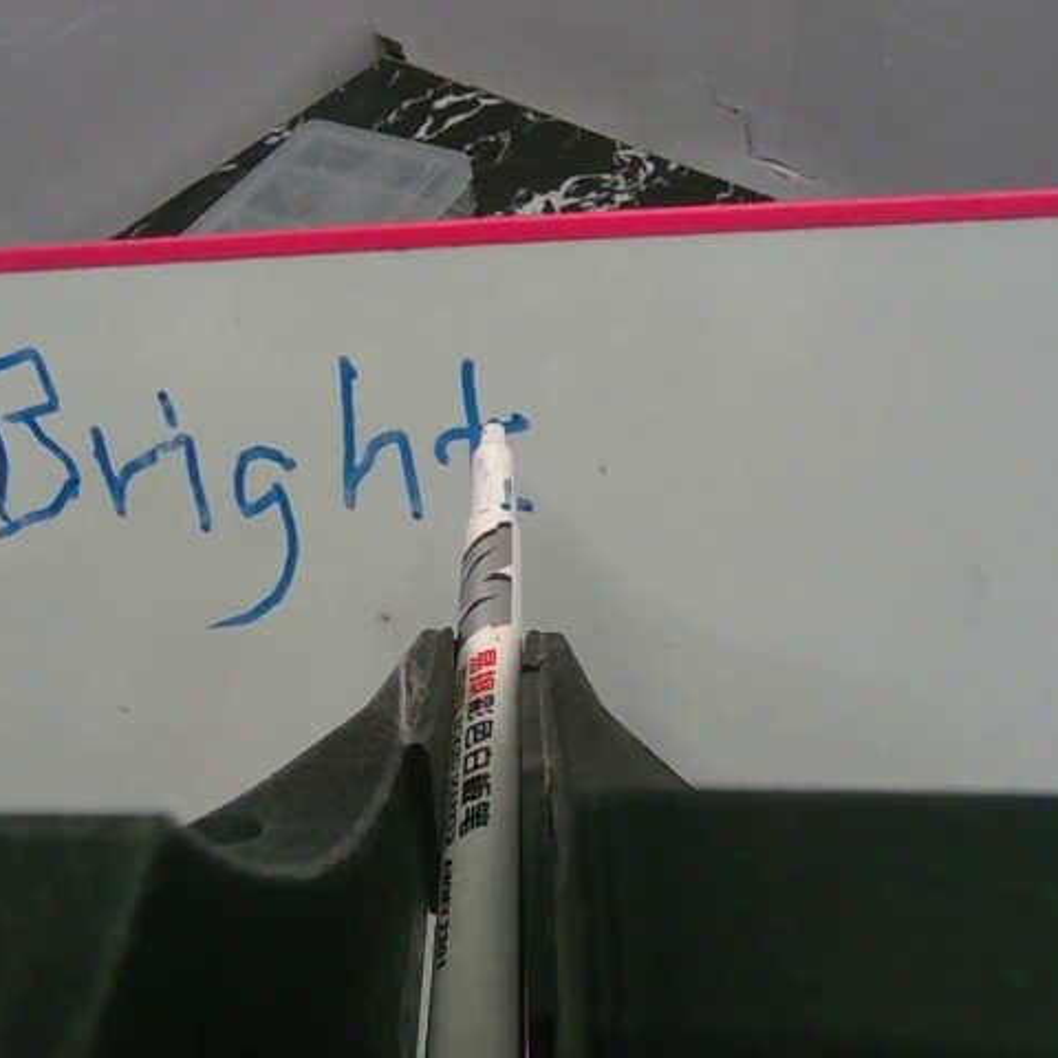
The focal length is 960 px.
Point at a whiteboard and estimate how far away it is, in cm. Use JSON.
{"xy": [997, 483], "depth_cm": 22.1}
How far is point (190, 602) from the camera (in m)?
0.253
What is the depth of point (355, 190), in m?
0.617
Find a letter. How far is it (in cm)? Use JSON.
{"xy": [23, 358], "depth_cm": 23.6}
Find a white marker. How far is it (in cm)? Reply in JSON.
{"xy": [490, 638], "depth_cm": 13.7}
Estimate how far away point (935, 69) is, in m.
0.533
